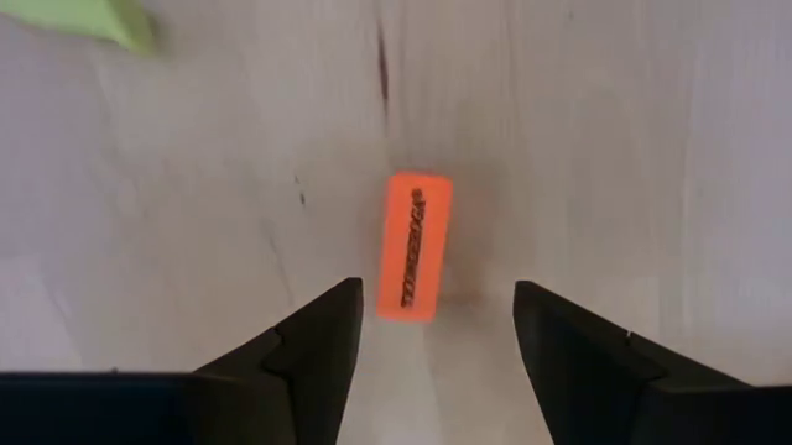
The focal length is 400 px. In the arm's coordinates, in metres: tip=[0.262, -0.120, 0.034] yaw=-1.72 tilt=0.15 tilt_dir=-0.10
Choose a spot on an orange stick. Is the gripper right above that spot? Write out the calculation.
Orange stick: at (418, 192)
Spot straight below the gripper: (430, 264)
Gap right in the image: about -0.004 m
Gap up in the image: about 0.026 m
Image right, in the arm's axes = (cos(yaw), sin(yaw)) = (cos(-1.72), sin(-1.72)) = (-0.149, -0.989)
Image up, in the arm's axes = (-sin(yaw), cos(yaw)) = (0.989, -0.149)
Move = gap right * image right + gap up * image up = -0.004 * (-0.149, -0.989) + 0.026 * (0.989, -0.149) = (0.026, 0.000) m
New position = tip + move = (0.262, -0.120) + (0.026, 0.000) = (0.288, -0.120) m
Distance to move = sqrt(0.026^2 + 0.000^2) = 0.026 m
Lined up (within 0.02 m)? 0.026 >= 0.02, so no
